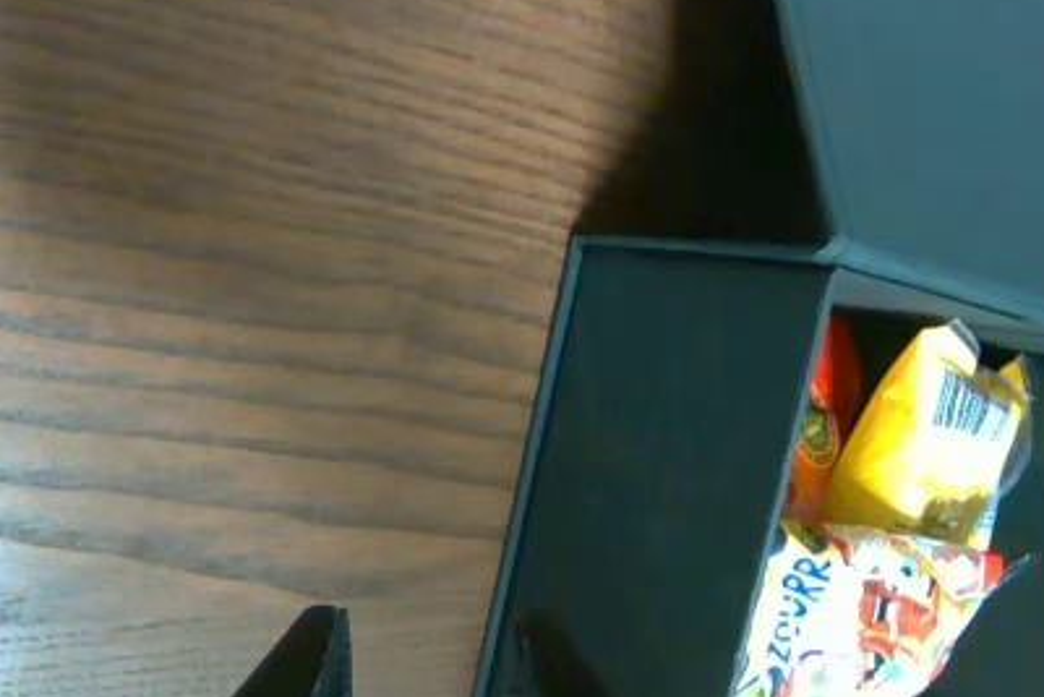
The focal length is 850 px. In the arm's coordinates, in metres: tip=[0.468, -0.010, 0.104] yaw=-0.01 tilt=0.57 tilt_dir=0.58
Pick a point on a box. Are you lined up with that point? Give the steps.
Box: at (993, 199)
Going straight down, the gripper lands at: (185, 427)
Error right in the image: about 0.176 m
Error up in the image: about 0.055 m
Image right, in the arm's axes = (cos(yaw), sin(yaw)) = (cos(-0.01), sin(-0.01)) = (1.000, -0.010)
Image up, in the arm's axes = (-sin(yaw), cos(yaw)) = (0.010, 1.000)
Move = error right * image right + error up * image up = 0.176 * (1.000, -0.010) + 0.055 * (0.010, 1.000) = (0.177, 0.053) m
Goal = tip + move = (0.468, -0.010) + (0.177, 0.053) = (0.645, 0.043) m
Length of the move = sqrt(0.177^2 + 0.053^2) = 0.185 m
Lined up (within 0.02 m)? 0.185 >= 0.02, so no
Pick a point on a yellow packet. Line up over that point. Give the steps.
Yellow packet: at (917, 473)
Going straight down, the gripper lands at: (185, 427)
Error right in the image: about 0.198 m
Error up in the image: about -0.023 m
Image right, in the arm's axes = (cos(yaw), sin(yaw)) = (cos(-0.01), sin(-0.01)) = (1.000, -0.010)
Image up, in the arm's axes = (-sin(yaw), cos(yaw)) = (0.010, 1.000)
Move = error right * image right + error up * image up = 0.198 * (1.000, -0.010) + (-0.023) * (0.010, 1.000) = (0.198, -0.025) m
Goal = tip + move = (0.468, -0.010) + (0.198, -0.025) = (0.666, -0.035) m
Length of the move = sqrt(0.198^2 + (-0.025)^2) = 0.200 m
Already lined up (within 0.02 m)? 0.200 >= 0.02, so no
